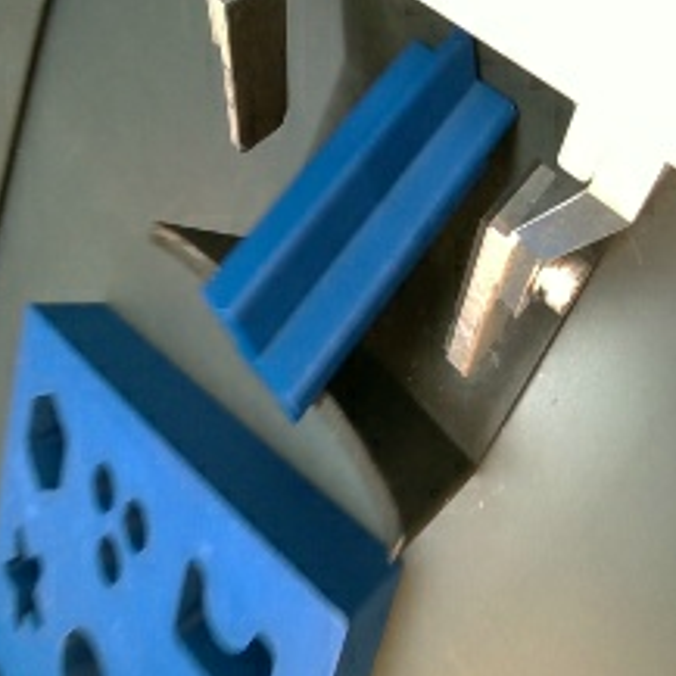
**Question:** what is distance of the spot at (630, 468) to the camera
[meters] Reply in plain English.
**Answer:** The distance between the lens and the spot at (630, 468) is 0.17 m.

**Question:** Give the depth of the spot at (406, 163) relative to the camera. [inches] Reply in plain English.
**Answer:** In camera coordinates, the spot at (406, 163) has a depth of 6 in.

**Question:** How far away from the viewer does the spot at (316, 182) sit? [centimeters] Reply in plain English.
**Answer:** In this image, the depth of the spot at (316, 182) is roughly 14 cm.

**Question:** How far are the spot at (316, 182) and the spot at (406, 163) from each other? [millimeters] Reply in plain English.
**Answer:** The segment joining the spot at (316, 182) and the spot at (406, 163) has a length of 30 mm.

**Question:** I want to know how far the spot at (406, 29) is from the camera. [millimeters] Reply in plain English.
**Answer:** The camera is separated from the spot at (406, 29) by 173 mm.

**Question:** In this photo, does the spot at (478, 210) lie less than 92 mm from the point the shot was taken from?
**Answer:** no

